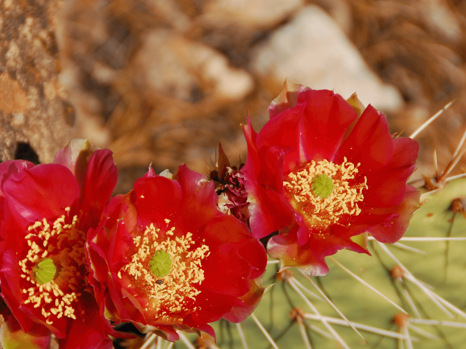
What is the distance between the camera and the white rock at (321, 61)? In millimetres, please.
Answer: 227 millimetres
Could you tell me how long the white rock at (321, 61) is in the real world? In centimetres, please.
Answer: 6.0 centimetres
